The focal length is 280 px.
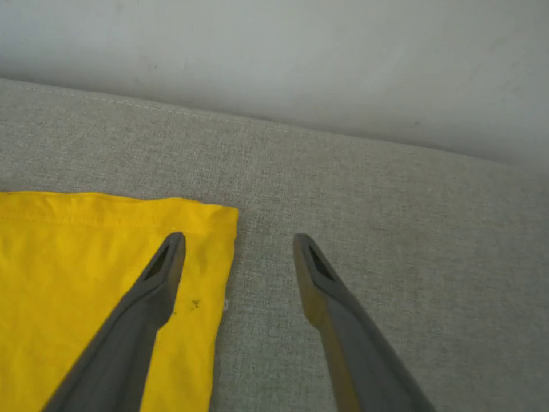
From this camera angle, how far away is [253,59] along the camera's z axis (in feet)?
0.763

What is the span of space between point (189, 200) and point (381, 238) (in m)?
0.135

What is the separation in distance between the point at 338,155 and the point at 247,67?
0.364 ft

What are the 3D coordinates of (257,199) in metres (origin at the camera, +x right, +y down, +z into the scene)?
(-0.013, -0.005, 0.197)

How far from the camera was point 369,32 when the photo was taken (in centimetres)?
20.8

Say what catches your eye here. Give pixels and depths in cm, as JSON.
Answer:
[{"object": "garment", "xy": [18, 274], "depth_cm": 15.3}]

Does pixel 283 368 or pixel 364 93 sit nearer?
pixel 283 368

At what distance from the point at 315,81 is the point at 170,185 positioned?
15.4cm

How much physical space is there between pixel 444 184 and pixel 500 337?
111mm

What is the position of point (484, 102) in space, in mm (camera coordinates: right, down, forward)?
(177, -87, 255)

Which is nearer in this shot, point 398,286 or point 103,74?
point 398,286

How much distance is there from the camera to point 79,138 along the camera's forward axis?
0.193 m

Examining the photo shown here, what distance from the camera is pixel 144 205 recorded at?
0.183 metres

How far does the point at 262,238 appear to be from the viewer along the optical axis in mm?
187

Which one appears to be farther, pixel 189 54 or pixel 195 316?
pixel 189 54

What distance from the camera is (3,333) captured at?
0.454 feet

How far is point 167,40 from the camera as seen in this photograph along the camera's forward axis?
0.734 ft

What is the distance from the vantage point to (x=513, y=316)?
0.204m
